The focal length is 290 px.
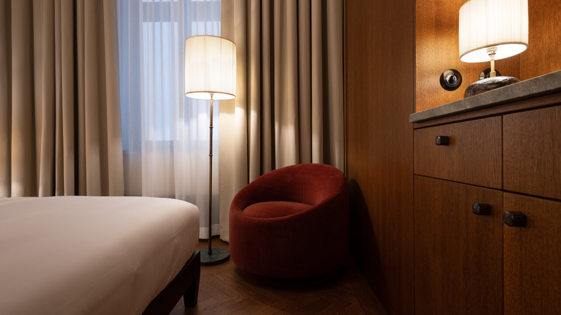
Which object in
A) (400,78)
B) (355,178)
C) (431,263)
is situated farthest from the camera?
(355,178)

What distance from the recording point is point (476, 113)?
2.52 ft

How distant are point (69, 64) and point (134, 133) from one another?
0.76 metres

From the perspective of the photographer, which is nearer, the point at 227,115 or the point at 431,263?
the point at 431,263

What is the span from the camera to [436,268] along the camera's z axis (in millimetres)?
948

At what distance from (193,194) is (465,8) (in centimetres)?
226

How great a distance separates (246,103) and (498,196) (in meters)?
2.01

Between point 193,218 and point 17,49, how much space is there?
2500mm

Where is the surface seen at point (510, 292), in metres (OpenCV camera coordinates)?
(0.51, 0.30, 0.65)

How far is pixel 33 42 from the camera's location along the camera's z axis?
2.57 m

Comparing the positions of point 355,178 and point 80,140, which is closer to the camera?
point 355,178

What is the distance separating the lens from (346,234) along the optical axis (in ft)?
5.81

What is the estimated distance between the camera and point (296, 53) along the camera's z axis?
242 cm

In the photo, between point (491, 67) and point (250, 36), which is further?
point (250, 36)

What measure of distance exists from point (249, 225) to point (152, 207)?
0.61 metres

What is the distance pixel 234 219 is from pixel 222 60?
1092 millimetres

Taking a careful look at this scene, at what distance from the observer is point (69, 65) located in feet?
8.10

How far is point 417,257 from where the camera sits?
108cm

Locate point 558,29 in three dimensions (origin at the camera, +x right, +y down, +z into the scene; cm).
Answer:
(101, -46, 106)

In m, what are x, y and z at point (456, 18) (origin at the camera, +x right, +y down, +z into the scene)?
(0.72, -0.57, 1.19)

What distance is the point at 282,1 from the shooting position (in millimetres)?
2455

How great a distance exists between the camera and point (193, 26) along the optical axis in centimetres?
255

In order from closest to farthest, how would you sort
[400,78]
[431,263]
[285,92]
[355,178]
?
[431,263] → [400,78] → [355,178] → [285,92]
